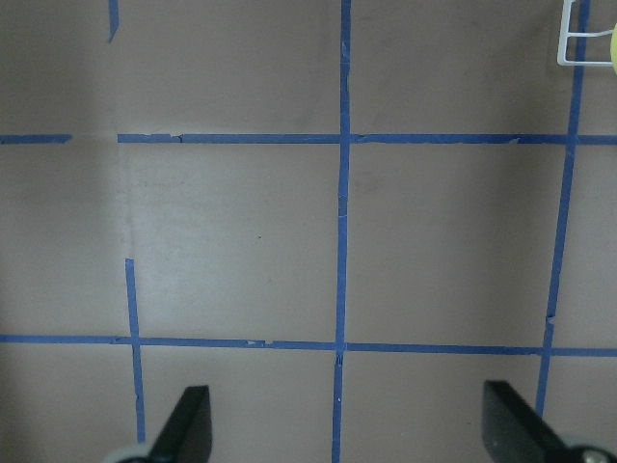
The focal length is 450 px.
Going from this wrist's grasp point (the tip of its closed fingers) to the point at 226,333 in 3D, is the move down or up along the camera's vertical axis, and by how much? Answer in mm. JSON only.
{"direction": "down", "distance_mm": 63}

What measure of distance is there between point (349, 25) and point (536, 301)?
1.199ft

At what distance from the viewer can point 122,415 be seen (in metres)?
0.564

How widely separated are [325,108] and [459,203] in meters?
0.178

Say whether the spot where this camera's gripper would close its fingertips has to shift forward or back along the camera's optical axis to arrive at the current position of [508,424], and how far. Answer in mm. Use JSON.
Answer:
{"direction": "back", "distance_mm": 35}

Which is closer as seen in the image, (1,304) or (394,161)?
(394,161)

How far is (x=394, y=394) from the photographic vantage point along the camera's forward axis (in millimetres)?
539

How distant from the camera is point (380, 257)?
50.7 centimetres

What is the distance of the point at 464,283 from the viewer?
0.508 meters

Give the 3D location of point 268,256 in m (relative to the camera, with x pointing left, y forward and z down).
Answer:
(0.048, 0.513, 0.028)

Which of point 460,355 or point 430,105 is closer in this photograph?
point 430,105

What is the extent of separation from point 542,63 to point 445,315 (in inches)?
11.33

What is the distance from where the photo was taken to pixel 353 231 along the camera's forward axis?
50.3 cm

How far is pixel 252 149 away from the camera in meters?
0.490

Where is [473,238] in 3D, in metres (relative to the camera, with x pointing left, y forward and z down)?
(-0.181, 0.497, 0.008)

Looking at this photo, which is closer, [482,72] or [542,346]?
[482,72]

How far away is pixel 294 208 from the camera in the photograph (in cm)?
50.1

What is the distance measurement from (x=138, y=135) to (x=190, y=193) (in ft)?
0.275

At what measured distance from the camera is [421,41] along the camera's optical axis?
1.510ft

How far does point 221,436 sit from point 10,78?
48.3 centimetres

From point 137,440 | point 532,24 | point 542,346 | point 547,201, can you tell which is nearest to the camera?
point 532,24

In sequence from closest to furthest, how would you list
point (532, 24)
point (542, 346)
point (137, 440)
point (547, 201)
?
1. point (532, 24)
2. point (547, 201)
3. point (542, 346)
4. point (137, 440)

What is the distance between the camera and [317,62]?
1.539ft

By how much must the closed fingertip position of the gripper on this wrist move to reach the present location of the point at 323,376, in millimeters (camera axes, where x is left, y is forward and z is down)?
(-4, 379, 117)

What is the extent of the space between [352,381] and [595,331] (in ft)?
0.934

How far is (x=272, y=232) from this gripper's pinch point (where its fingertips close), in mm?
356

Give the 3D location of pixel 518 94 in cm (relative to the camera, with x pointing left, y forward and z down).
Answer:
(-21.6, 46.5, -14.3)
